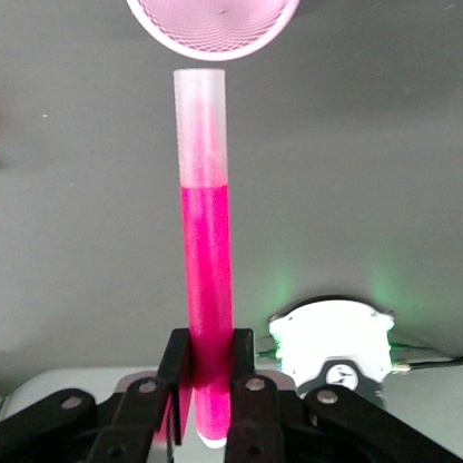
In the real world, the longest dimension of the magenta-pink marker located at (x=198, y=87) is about 128 millimeters.
